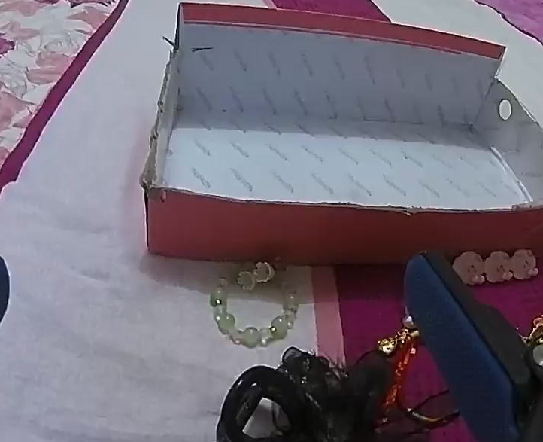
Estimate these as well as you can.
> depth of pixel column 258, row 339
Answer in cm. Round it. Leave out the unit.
21
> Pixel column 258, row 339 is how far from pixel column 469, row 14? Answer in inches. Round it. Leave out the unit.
29
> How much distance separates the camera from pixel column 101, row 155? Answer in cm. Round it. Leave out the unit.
29
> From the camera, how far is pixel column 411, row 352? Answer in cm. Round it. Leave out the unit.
21
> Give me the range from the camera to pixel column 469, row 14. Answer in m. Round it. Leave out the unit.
0.70
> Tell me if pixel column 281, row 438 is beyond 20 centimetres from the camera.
No.
